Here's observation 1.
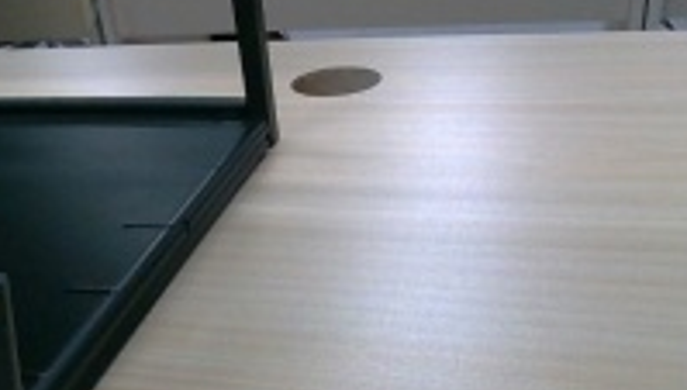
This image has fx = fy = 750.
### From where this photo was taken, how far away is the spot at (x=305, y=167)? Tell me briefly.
Around 0.337 m.

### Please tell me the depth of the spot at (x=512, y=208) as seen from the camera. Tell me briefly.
Depth: 0.293 m.

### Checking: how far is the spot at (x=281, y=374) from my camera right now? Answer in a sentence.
Its depth is about 0.216 m.

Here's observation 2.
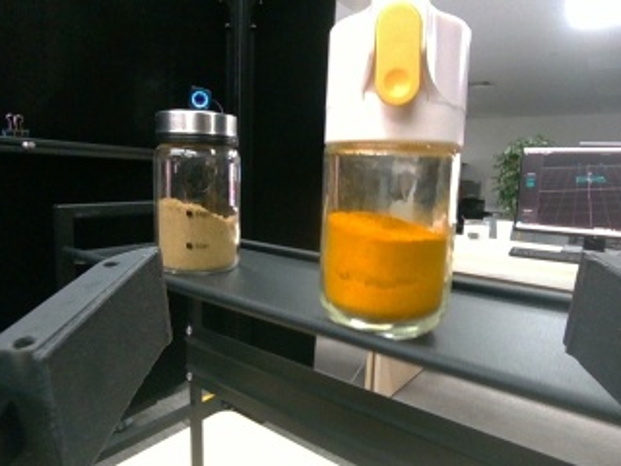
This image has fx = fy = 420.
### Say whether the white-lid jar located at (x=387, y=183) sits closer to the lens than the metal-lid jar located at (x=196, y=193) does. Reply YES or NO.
YES

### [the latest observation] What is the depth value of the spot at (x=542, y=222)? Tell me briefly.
Depth: 1.694 m.

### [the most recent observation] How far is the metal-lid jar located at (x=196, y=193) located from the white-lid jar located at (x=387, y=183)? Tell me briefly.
Estimated: 0.141 m.

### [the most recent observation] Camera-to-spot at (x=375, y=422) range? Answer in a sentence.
The camera is 0.276 m from the spot at (x=375, y=422).

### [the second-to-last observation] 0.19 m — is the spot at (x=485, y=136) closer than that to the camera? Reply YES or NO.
NO

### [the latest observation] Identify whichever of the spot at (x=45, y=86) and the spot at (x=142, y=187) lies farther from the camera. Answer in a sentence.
The spot at (x=142, y=187) sits farther back.

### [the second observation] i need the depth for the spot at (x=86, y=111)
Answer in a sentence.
I'd say 1.145 m.

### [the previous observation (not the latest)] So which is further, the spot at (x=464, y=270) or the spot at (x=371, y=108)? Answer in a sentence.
It's the spot at (x=371, y=108).

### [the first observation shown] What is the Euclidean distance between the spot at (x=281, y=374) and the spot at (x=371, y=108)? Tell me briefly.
Around 0.216 m, point to point.

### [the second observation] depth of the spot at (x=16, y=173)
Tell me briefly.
Roughly 1.050 m from the viewpoint.

